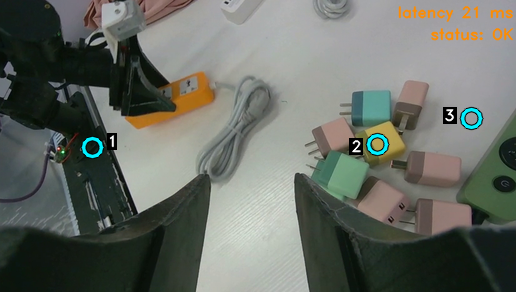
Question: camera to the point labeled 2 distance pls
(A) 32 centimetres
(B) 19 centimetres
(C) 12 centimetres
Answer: (A) 32 centimetres

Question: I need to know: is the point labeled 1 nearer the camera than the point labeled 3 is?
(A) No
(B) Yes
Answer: (A) No

